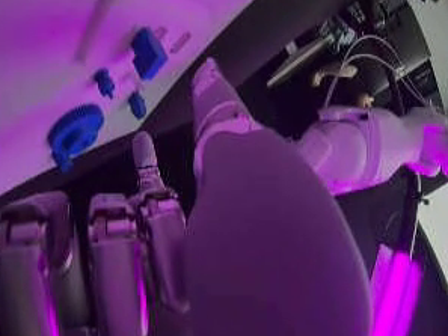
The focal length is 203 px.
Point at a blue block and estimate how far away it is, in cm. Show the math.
Location: (149, 53)
Edges: (139, 31), (156, 75)
Size in the image = √((156 - 139)² + (75 - 31)²) = 47 px
Actual size ≈ 3.2 cm
Distance = focal length × actual size / size in the image = 203 × 3.2 / 47 = 13.8 cm
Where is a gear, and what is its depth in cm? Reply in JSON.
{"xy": [76, 133], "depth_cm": 17.9}
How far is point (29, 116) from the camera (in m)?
0.123
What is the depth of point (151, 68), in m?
0.130
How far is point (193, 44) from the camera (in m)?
0.210
